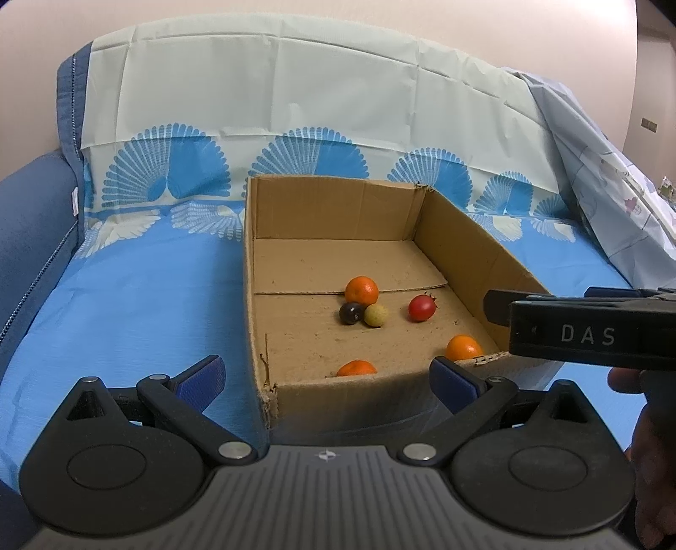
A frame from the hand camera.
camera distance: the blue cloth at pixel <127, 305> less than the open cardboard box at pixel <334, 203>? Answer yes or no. Yes
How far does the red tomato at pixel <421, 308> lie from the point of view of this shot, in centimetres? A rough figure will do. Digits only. 36
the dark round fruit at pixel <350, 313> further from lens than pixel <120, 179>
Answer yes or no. No
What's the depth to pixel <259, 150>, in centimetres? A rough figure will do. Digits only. 57
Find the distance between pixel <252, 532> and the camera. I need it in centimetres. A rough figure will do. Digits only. 4
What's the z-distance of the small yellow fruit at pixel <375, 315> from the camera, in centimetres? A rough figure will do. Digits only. 35
